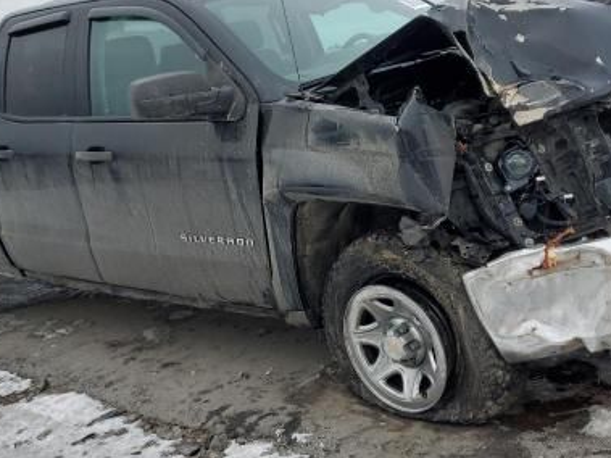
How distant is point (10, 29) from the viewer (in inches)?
191

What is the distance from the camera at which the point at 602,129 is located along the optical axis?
10.1 feet

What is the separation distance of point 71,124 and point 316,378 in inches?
70.2

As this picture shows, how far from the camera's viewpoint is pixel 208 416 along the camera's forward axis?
12.4ft

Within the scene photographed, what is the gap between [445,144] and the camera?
292 centimetres

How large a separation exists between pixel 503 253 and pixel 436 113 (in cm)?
55

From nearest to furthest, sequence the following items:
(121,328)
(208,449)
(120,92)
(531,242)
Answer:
(531,242), (208,449), (120,92), (121,328)

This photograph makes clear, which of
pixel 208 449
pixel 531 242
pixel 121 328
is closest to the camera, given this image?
pixel 531 242

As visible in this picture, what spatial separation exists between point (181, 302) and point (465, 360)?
5.30 feet

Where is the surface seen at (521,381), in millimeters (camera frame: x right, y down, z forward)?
(790, 555, 3136)

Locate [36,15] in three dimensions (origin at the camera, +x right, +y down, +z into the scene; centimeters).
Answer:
(-150, -119, 468)

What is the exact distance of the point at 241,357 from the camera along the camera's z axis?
174 inches

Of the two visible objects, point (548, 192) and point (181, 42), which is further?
point (181, 42)

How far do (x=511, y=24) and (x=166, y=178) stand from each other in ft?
5.45

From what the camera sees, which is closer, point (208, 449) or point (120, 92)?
point (208, 449)

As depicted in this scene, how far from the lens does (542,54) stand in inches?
120

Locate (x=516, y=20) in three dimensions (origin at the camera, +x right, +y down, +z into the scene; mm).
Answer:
(798, -788, 3156)

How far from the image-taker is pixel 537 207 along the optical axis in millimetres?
3077

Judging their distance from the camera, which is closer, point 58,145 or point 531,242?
point 531,242

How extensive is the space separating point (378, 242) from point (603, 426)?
3.46ft

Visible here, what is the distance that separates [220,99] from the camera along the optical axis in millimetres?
3527

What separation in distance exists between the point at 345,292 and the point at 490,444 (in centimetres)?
78

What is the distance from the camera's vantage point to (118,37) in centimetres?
416
